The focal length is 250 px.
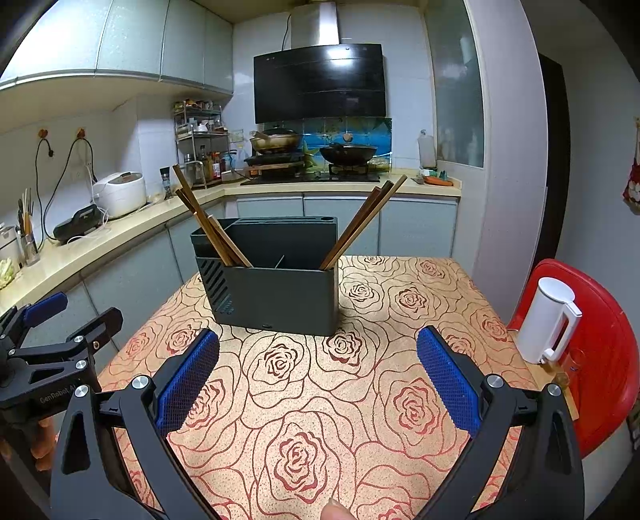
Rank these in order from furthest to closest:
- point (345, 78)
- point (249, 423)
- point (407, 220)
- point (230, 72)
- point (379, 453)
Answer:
point (230, 72) → point (345, 78) → point (407, 220) → point (249, 423) → point (379, 453)

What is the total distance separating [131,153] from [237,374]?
1369mm

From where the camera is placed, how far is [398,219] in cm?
110.4

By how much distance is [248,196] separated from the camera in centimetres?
120.1

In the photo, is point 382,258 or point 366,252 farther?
point 366,252

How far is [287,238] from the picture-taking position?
345 mm

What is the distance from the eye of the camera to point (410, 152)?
4.706 ft

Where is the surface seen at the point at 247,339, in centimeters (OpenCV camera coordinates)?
(-11.1, 11.9, 36.0)

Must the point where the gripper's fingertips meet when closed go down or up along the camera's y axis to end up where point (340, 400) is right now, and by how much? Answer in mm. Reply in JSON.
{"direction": "down", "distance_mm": 125}

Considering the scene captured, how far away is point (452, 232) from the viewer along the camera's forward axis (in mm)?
1069

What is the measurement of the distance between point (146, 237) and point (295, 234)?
0.71 meters

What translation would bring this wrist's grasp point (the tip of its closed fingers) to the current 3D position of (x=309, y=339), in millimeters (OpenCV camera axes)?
(-14, 79, 227)

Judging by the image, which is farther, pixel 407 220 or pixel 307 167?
pixel 307 167

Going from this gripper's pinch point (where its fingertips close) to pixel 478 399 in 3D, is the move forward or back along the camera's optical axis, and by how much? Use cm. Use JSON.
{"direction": "back", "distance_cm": 7.5}

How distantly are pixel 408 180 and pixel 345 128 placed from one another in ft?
1.91

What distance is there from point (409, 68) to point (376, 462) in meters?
1.85

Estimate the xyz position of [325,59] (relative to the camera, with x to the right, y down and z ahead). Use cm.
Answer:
(4.4, -126.9, 115.0)

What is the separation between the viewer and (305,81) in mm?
1244

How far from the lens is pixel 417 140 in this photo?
1.39m

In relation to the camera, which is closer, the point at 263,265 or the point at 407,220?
the point at 263,265

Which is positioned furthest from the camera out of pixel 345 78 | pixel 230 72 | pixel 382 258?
pixel 230 72

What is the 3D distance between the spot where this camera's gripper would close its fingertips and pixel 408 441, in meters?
0.19

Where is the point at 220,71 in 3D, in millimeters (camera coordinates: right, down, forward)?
(-677, -1321, 1221)

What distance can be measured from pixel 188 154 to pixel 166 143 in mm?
173

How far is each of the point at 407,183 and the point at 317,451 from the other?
3.814 ft

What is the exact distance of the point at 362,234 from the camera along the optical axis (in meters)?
1.17

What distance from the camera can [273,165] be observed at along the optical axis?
122.7 centimetres
